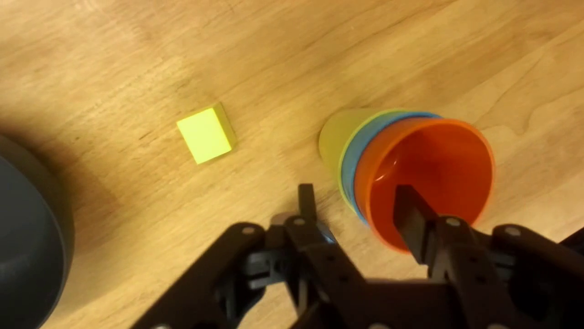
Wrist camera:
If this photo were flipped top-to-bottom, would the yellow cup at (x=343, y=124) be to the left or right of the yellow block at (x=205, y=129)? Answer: right
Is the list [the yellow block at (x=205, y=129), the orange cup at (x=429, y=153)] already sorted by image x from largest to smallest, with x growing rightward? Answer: no
